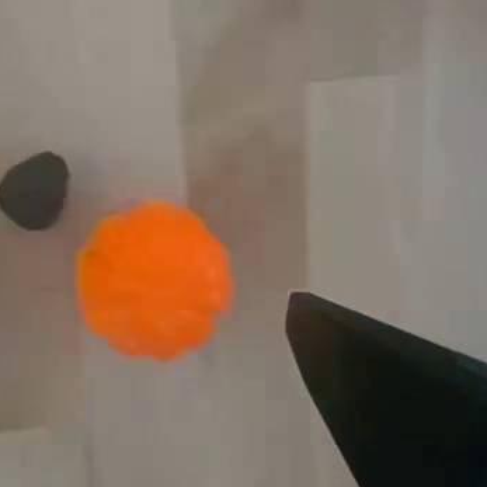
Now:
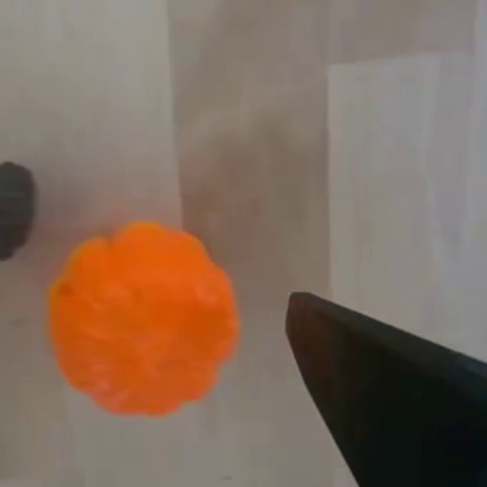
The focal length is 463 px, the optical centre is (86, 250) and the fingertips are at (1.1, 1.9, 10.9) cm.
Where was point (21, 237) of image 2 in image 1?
[56, 213]
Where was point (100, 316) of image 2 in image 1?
[119, 276]
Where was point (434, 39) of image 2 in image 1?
[393, 61]
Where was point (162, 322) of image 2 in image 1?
[169, 282]
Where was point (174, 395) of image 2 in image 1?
[178, 345]
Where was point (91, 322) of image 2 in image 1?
[112, 281]
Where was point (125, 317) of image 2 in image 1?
[139, 277]
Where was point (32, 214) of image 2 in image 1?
[66, 193]
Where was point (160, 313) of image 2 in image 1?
[167, 275]
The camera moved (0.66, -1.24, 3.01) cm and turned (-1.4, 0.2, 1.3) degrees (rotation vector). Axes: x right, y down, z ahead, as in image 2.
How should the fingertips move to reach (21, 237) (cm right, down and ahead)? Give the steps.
In image 1: (56, 213)
Lens distortion: small
Corrected for the turn = (56, 213) rotated by (1.4, -0.2, -1.3) degrees = (53, 202)
Shift in y = 202 − 237 = -35 px
Pixels from centre = 202 − 250 = -48 px
Depth = (focal length × move down − pixels from centre × move ahead) / shift = (463 × (-1.24) − (-48) × 3.01) / (-35) = (-574.12 − (-144.48)) / (-35) = -429.64 / (-35) = 12.3 cm
Right of the camera = (x − centre x) × depth / focal length = (21 − 86) × 12.3 / 463 = -1.7 cm
Down from the camera = (y − centre y) × depth / focal length = (237 − 250) × 12.3 / 463 = -0.3 cm
Offset = (right, down, depth) − fingertips = (-1.7, -0.3, 12.3) − (1.1, 1.9, 10.9) = (-2.8, -2.2, 1.4) cm
Would the fingertips close on that exact spot? no
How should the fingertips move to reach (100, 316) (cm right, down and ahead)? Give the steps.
In image 1: (119, 276)
Lens distortion: small
Corrected for the turn = (119, 276) rotated by (1.4, -0.2, -1.3) degrees = (118, 264)
Shift in y = 264 − 316 = -52 px
Pixels from centre = 264 − 250 = 14 px
Depth = (focal length × move down − pixels from centre × move ahead) / shift = (463 × (-1.24) − 14 × 3.01) / (-52) = (-574.12 − 42.14) / (-52) = -616.26 / (-52) = 11.9 cm
Right of the camera = (x − centre x) × depth / focal length = (100 − 86) × 11.9 / 463 = 0.4 cm
Down from the camera = (y − centre y) × depth / focal length = (316 − 250) × 11.9 / 463 = 1.7 cm
Offset = (right, down, depth) − fingertips = (0.4, 1.7, 11.9) − (1.1, 1.9, 10.9) = (-0.7, -0.2, 1.0) cm
Would the fingertips close on that exact spot? maybe
